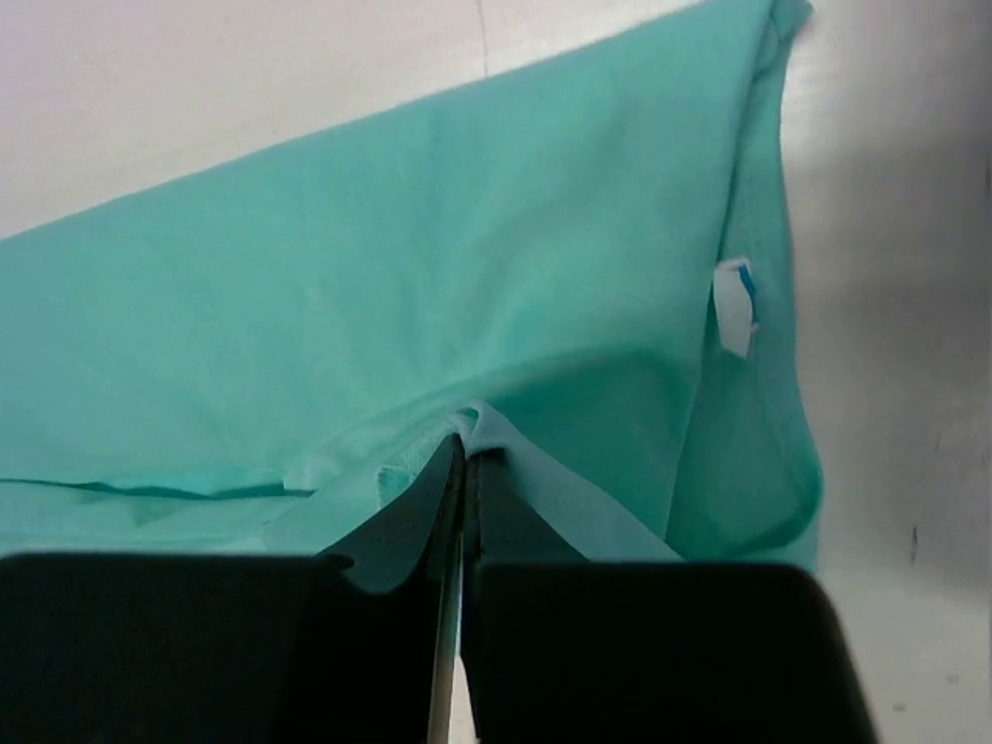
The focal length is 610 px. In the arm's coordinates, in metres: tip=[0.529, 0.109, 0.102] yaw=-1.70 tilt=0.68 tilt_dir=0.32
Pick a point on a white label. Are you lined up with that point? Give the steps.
White label: pixel (733, 304)
Going straight down, the gripper lands at: (550, 370)
Gap right in the picture ≈ 0.059 m
Gap up in the picture ≈ 0.027 m
Picture right, in the arm's axes = (cos(yaw), sin(yaw)) = (cos(-1.70), sin(-1.70)) = (-0.129, -0.992)
Picture up, in the arm's axes = (-sin(yaw), cos(yaw)) = (0.992, -0.129)
Move = gap right × picture right + gap up × picture up = 0.059 × (-0.129, -0.992) + 0.027 × (0.992, -0.129) = (0.019, -0.062) m
Target = tip + move = (0.529, 0.109) + (0.019, -0.062) = (0.548, 0.047) m
Distance to move = √(0.019² + (-0.062)²) = 0.065 m
Lined up (within 0.02 m)? 0.065 ≥ 0.02, so no
